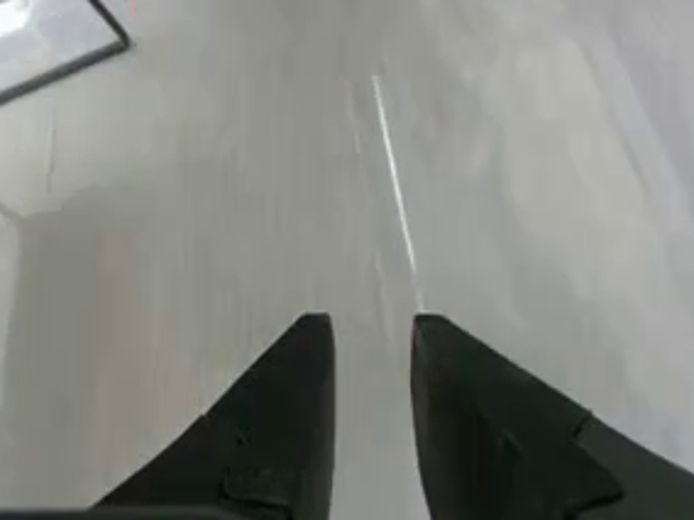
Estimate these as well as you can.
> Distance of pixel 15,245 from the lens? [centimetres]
48.2
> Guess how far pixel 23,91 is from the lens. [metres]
0.558
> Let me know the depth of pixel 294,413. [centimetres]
7.5
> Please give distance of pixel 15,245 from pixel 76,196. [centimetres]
4.9
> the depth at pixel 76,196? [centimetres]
48.3
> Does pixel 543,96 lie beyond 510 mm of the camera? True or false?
false
